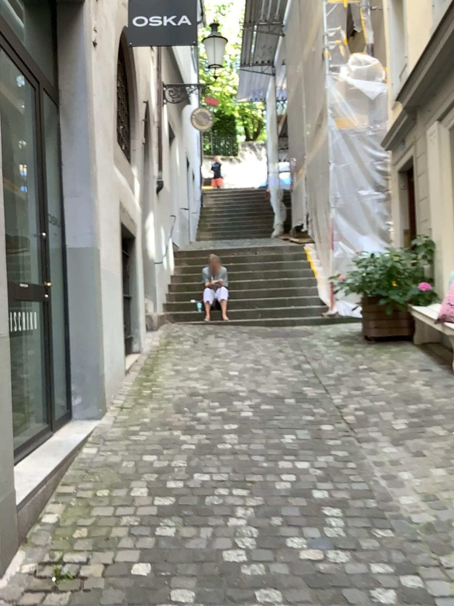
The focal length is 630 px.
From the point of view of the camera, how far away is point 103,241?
4.87m

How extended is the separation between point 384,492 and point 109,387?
7.73 ft

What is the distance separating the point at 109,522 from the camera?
2.90m

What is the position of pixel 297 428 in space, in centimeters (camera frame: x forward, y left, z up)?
(431, -48, -86)

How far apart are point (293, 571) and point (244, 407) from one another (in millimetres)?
2419

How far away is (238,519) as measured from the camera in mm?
2921

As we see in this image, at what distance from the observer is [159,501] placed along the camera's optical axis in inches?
123

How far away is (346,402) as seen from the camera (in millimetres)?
4914

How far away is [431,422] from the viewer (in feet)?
13.9

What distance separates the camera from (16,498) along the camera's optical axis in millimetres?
2695

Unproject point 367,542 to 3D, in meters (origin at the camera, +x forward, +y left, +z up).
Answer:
(2.71, -0.60, -1.03)

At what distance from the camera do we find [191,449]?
3920 millimetres

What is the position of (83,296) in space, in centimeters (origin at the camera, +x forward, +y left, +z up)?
(472, 108, 5)

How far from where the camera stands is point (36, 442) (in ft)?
12.2

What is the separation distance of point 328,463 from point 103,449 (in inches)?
55.0
